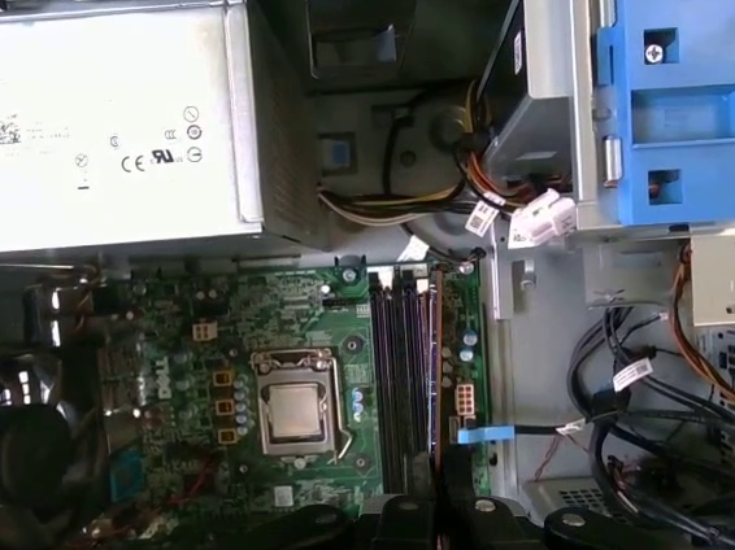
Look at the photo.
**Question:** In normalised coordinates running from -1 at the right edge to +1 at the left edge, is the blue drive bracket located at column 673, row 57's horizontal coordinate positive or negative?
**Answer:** Negative.

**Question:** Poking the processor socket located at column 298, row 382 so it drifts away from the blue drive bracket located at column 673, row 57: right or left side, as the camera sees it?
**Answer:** Right.

